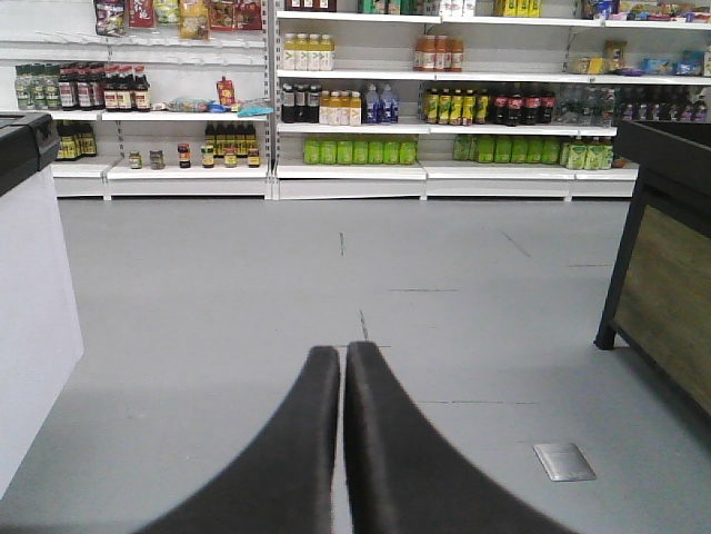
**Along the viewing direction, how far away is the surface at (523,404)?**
The estimated depth of the surface at (523,404) from the camera is 1.55 meters.

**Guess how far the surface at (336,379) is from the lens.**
Along the camera's viewing axis, the surface at (336,379) is 0.12 meters out.

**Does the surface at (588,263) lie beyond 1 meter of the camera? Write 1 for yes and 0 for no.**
1

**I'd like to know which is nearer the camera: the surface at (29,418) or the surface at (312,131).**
Between the surface at (29,418) and the surface at (312,131), the one closer to the camera is the surface at (29,418).

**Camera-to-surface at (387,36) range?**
The surface at (387,36) is at a depth of 3.22 meters.

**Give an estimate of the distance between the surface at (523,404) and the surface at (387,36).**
Between the surface at (523,404) and the surface at (387,36), the distance is 2.37 meters.

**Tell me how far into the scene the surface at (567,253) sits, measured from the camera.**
By my estimate, the surface at (567,253) is 2.58 meters from the camera.

